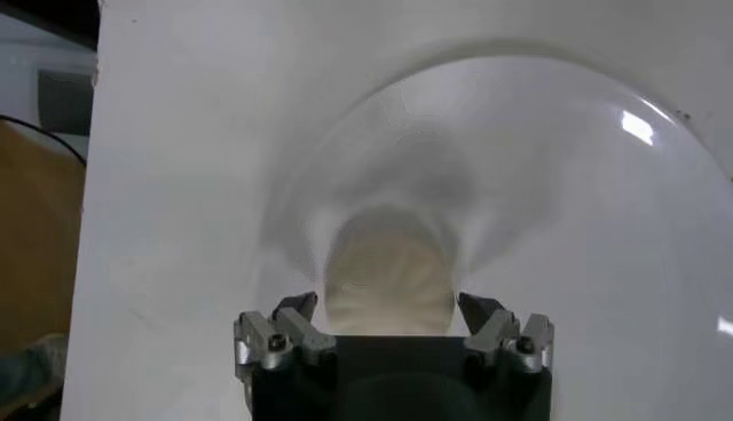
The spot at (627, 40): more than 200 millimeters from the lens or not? Yes
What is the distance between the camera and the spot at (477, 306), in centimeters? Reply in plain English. From the lens, the spot at (477, 306) is about 21.0 centimeters away.
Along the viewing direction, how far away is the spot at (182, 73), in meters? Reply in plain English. Measured from the camera, the spot at (182, 73) is 0.253 meters away.
